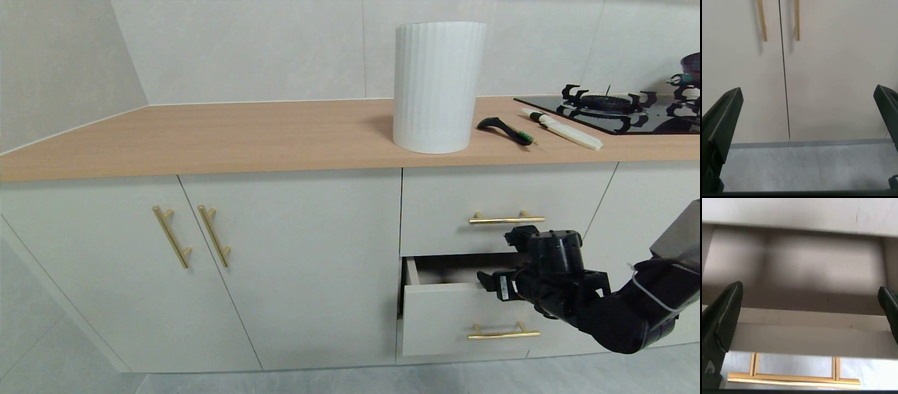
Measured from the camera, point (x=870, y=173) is 71.8 cm away.
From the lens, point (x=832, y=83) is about 55.6 cm away.
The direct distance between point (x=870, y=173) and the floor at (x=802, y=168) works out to 27.8 cm.
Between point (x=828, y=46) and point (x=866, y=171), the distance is 54.0 cm.
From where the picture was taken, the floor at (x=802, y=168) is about 73.5 cm away.
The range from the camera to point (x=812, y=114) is 63.5 cm.
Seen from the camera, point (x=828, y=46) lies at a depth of 47.5 cm.
